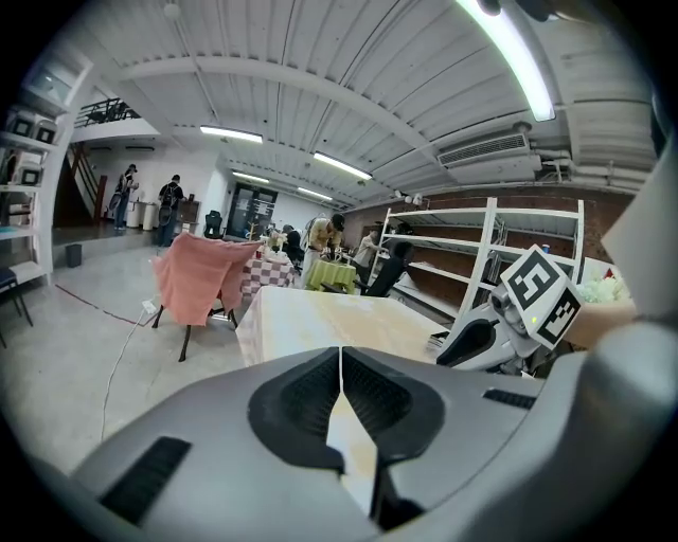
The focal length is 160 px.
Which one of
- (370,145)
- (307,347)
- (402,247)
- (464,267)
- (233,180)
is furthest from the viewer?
(233,180)

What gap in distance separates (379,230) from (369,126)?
231.8 cm

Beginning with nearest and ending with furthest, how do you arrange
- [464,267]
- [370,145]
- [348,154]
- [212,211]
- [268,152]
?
[464,267] < [370,145] < [348,154] < [268,152] < [212,211]

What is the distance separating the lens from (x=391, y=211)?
155.94 inches

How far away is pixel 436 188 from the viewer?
271.3cm

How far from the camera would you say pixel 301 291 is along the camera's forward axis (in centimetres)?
53.4

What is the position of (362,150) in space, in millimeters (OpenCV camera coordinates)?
(468, -2330, 2670)

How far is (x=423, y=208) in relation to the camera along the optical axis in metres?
2.579

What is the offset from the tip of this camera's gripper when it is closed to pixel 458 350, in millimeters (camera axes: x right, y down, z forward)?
(167, 65, 77)

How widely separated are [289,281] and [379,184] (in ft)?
12.308

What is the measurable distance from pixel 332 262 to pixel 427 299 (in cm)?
147.3

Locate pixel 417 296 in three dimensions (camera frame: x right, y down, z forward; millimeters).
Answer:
(1172, 401, 2205)

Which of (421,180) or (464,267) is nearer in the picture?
(464,267)

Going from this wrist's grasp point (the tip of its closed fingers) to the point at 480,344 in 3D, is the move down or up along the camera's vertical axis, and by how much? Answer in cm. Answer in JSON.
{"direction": "down", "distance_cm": 5.7}

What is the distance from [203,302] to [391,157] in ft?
11.608

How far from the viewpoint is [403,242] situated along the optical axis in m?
1.168

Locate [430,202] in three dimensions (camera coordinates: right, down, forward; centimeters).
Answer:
(191.3, -140.7, 291.5)

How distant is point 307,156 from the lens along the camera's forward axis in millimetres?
3184

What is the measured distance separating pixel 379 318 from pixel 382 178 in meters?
4.050

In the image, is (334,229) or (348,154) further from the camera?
(348,154)

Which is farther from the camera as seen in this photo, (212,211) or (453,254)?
(212,211)

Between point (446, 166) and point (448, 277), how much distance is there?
1804mm

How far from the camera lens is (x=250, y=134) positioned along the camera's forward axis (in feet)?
6.632

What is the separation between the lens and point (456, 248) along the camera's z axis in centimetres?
208.6

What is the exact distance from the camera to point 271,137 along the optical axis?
264.7cm

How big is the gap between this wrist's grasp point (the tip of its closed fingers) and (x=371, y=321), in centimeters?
36.1

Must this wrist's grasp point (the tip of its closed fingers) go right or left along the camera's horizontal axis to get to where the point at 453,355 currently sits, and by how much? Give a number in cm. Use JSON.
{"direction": "right", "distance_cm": 16.1}
